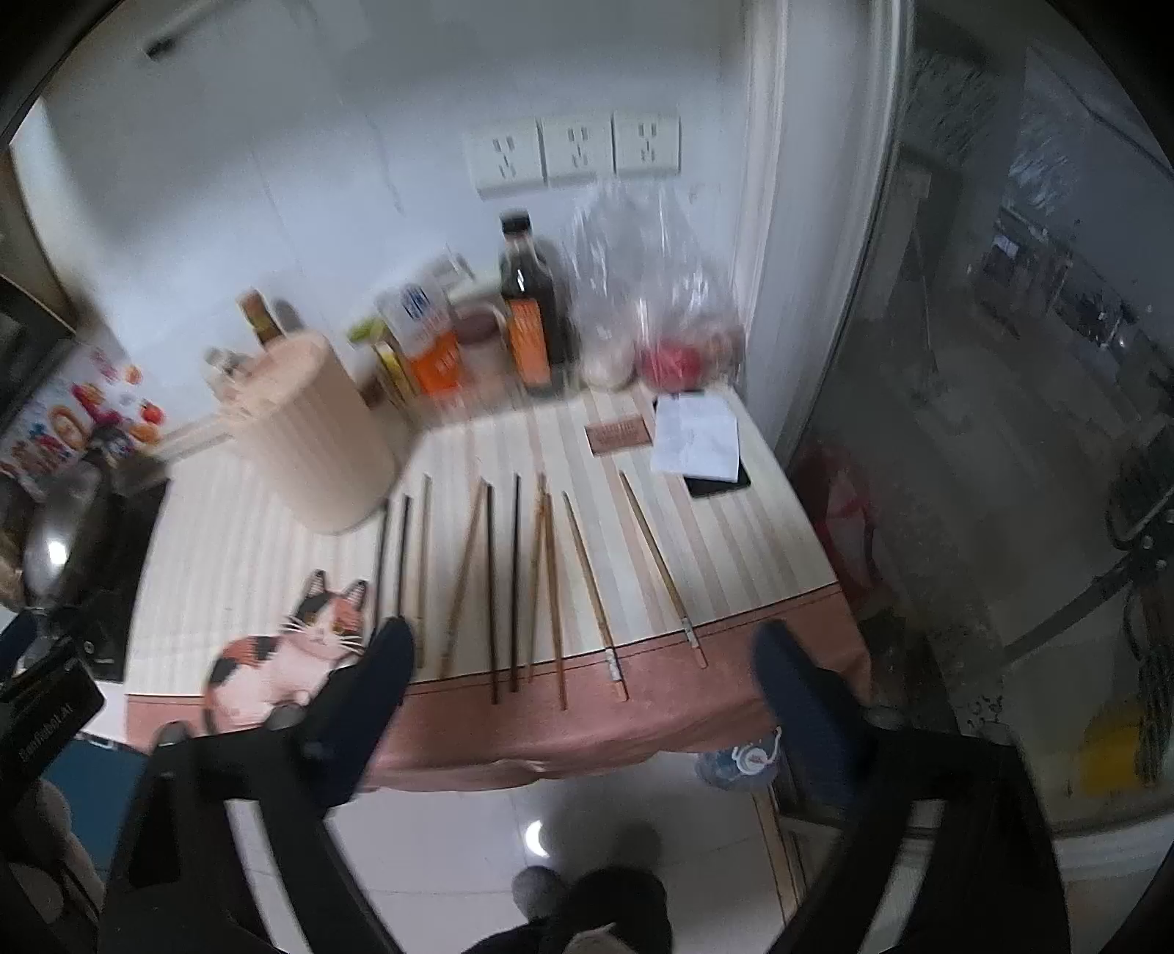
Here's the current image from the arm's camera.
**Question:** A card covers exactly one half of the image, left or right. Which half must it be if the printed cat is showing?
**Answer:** Right.

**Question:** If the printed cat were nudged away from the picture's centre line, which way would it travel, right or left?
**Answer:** Left.

